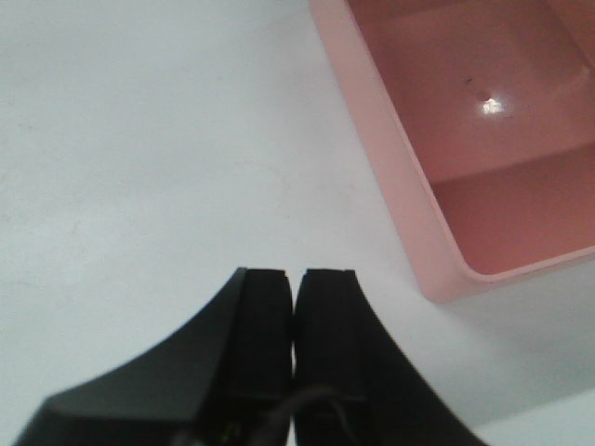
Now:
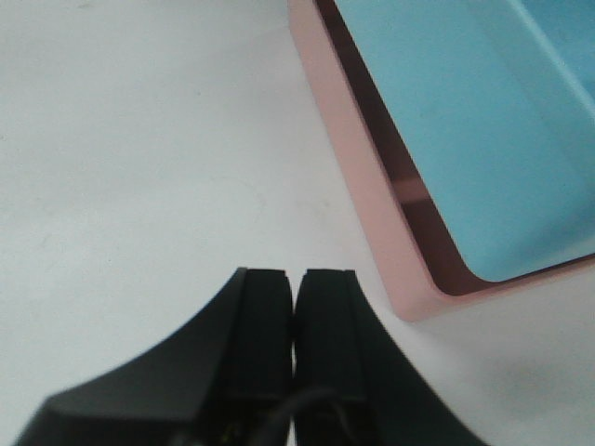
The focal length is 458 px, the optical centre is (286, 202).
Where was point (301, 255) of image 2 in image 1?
[326, 237]
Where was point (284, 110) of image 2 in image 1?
[307, 92]
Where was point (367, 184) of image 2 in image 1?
[394, 164]
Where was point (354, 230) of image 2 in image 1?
[380, 213]
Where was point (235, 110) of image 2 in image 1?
[257, 93]
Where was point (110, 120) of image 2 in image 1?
[134, 107]
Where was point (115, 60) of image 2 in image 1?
[137, 48]
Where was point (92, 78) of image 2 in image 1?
[115, 66]
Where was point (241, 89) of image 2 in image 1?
[262, 73]
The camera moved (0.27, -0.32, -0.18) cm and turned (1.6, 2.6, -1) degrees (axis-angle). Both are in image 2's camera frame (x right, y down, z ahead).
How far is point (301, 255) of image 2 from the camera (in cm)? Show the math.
In image 1: (326, 237)
Lens distortion: small
Corrected for the turn = (326, 237) rotated by (-1.6, -2.6, 1) degrees = (304, 250)
Parallax in y = 250 − 255 = -5 px, too small to triangulate
Depth ≈ 34.3 cm
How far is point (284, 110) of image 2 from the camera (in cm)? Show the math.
In image 1: (307, 92)
Lens distortion: small
Corrected for the turn = (307, 92) rotated by (-1.6, -2.6, 1) degrees = (288, 106)
Parallax in x = 288 − 284 = 4 px, too small to triangulate
Depth ≈ 40.3 cm
